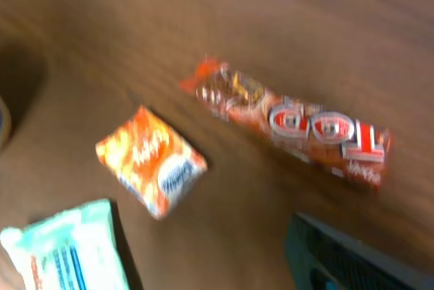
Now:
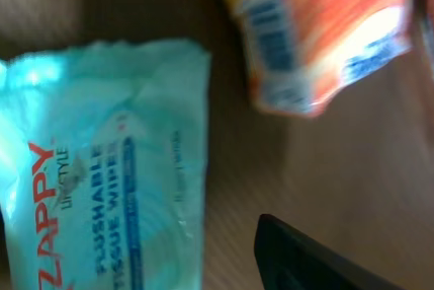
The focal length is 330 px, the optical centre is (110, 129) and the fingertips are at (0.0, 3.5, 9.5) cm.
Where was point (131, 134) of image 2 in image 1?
[73, 243]
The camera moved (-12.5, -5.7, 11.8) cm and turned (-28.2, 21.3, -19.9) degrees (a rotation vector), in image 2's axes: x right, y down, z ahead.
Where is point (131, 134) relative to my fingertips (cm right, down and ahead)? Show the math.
Match in image 1: (73, 243)
Lens distortion: small
Without the rotation = (73, 243) rotated by (28.2, -21.3, 19.9) degrees = (-72, 36)
Disparity in x = -72 − 131 = -203 px
Pixels from centre = -72 − 110 = -182 px
Depth = (focal length × move right − pixels from centre × move ahead) / disparity = (330 × (-12.5) − (-182) × 11.8) / (-203) = (-4125 − (-2147.6)) / (-203) = -1977.4 / (-203) = 9.7 cm
Right of the camera = (x − centre x) × depth / focal length = (131 − 110) × 9.7 / 330 = 0.6 cm
Down from the camera = (y − centre y) × depth / focal length = (134 − 129) × 9.7 / 330 = 0.1 cm
From the fingertips = (right, down, depth) − fingertips = (0.6, 0.1, 9.7) − (0.0, 3.5, 9.5) = (0.6, -3.4, 0.2) cm
Between the fingers? no
